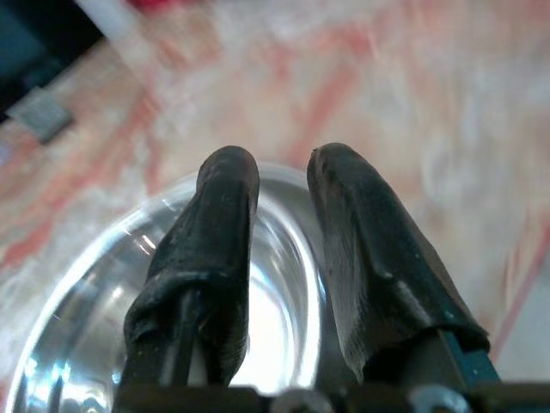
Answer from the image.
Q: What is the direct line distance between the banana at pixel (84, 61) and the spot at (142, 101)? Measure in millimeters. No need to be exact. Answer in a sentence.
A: This photo doesn't show any banana.
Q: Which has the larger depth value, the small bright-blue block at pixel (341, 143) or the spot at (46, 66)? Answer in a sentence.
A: There isn't a small bright-blue block in this view.
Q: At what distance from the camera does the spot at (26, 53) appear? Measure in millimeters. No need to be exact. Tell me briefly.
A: 902 mm.
